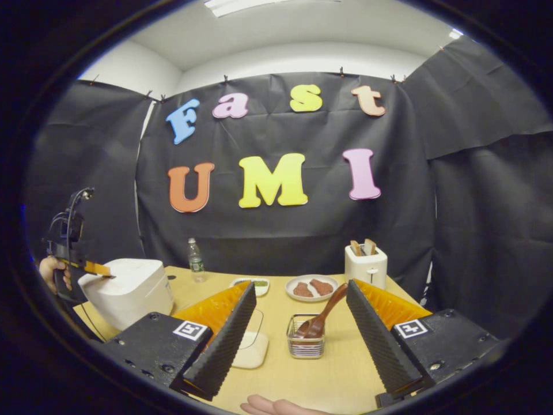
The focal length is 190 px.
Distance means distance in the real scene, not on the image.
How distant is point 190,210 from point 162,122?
0.764 meters

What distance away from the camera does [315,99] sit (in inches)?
37.46

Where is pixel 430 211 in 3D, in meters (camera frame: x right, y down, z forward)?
(0.851, 0.023, 0.774)

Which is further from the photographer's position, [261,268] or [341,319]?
[261,268]

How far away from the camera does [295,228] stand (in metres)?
0.909

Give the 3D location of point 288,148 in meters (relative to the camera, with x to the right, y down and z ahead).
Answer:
(0.058, -0.361, 0.963)

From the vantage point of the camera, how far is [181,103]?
992mm

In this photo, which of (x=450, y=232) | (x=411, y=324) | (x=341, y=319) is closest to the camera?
(x=411, y=324)

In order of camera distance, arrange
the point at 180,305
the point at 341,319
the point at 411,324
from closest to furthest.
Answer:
1. the point at 411,324
2. the point at 341,319
3. the point at 180,305

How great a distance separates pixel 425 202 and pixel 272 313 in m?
0.980

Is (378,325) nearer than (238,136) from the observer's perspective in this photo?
Yes

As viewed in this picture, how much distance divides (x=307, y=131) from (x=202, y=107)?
2.396ft

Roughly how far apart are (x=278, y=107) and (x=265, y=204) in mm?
682

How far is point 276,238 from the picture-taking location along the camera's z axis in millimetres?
917

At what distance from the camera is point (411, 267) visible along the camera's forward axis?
0.792m

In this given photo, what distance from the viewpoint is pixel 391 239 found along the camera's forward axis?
0.819m

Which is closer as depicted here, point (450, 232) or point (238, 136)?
point (450, 232)

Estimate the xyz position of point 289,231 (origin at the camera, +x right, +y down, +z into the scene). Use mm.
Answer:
(63, 135, 912)

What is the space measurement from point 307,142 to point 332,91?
490mm

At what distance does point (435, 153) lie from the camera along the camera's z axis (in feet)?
2.305

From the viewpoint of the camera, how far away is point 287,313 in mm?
476

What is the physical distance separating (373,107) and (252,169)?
0.874 m

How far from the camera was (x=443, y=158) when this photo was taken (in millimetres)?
641
